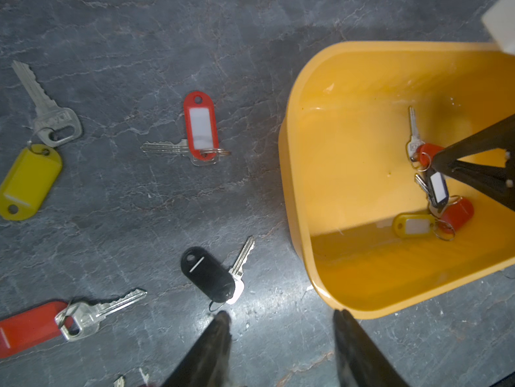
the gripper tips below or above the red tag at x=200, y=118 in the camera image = below
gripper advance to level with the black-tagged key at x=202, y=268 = 6.6 cm
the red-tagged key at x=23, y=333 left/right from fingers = left: 16.8 cm
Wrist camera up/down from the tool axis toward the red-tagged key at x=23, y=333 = down
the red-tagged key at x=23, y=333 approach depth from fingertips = 2.7 cm
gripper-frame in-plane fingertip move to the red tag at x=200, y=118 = left: 6.3 cm, up: 6.1 cm
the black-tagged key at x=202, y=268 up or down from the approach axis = down
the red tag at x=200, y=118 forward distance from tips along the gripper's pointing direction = 11.3 cm
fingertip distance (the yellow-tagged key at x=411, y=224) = 18.5 cm
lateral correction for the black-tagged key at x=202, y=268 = left
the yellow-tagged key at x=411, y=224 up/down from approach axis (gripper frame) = down: 3.8 cm
